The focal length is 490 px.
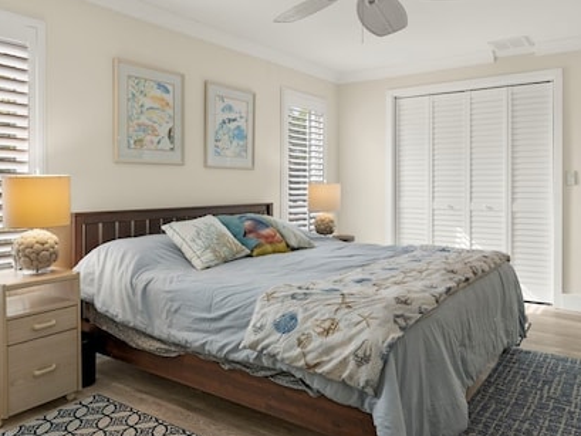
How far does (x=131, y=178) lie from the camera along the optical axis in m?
3.66

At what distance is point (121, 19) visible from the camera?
351cm

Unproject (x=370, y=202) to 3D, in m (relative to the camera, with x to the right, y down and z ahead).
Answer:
(0.97, -0.20, 5.87)

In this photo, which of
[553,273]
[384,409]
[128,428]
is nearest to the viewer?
[384,409]

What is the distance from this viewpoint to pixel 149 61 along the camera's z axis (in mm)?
3735

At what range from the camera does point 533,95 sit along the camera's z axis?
4.79 metres

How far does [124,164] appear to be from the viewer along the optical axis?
359cm

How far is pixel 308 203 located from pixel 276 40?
65.5 inches

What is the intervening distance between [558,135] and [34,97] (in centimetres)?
450

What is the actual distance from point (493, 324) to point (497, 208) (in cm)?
251

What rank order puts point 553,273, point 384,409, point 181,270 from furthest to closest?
point 553,273 → point 181,270 → point 384,409

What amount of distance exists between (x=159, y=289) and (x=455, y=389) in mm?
1585

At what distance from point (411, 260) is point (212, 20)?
8.42ft

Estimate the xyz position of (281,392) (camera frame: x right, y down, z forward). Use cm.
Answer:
(-4, 77, 220)

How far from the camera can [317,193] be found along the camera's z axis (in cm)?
506

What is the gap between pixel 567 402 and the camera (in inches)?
107

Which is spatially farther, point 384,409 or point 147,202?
point 147,202

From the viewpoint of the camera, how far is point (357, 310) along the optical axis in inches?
79.2

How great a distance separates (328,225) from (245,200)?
3.08 ft

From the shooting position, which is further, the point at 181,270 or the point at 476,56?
the point at 476,56

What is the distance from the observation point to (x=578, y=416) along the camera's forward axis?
8.41ft

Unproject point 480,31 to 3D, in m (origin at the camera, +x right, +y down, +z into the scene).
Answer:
(1.72, -1.68, 4.28)
